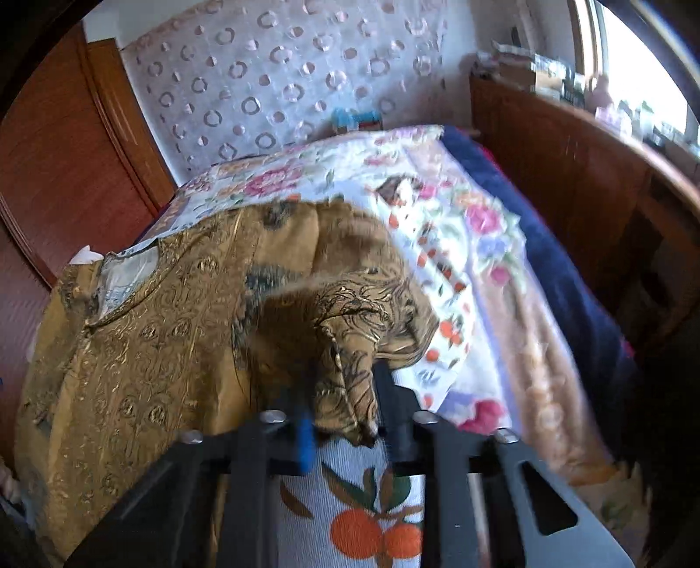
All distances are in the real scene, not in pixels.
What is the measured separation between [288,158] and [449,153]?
27.90 inches

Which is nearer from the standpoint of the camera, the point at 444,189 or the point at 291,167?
the point at 444,189

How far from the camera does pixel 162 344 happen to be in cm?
17.2

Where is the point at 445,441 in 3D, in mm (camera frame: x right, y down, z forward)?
(27, 40, 65)

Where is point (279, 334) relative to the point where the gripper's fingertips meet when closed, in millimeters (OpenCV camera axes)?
(-37, -17, 11)

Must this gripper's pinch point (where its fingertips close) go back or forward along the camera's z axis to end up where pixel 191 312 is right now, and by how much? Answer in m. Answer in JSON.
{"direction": "forward", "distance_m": 0.057}

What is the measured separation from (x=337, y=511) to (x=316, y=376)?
0.087 meters

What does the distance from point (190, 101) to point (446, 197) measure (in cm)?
197.8

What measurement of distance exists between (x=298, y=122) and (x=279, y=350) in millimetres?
1969

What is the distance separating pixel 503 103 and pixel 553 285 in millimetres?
1377

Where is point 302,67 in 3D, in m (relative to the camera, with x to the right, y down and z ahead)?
(-0.306, -1.526, 1.295)

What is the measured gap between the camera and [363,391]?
92 millimetres

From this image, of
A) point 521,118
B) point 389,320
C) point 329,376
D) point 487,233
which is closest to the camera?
point 329,376

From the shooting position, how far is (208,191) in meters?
1.059

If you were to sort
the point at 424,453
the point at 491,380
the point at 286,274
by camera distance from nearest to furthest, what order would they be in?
the point at 424,453 → the point at 286,274 → the point at 491,380

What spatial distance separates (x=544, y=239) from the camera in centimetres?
51.2

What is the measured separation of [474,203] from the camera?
624 millimetres

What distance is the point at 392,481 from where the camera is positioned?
12.4 centimetres

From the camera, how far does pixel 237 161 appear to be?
4.080ft

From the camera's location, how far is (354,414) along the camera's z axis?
0.088 meters

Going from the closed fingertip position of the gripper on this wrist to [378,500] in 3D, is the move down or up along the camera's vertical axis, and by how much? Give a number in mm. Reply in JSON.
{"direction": "down", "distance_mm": 72}

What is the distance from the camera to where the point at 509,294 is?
1.428ft

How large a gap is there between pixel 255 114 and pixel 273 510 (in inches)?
82.71

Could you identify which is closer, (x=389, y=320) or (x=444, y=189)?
(x=389, y=320)

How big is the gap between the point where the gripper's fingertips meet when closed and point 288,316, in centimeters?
4.3

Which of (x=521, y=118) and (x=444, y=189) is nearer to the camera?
(x=444, y=189)

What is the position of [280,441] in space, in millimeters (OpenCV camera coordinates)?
(-20, 43, 71)
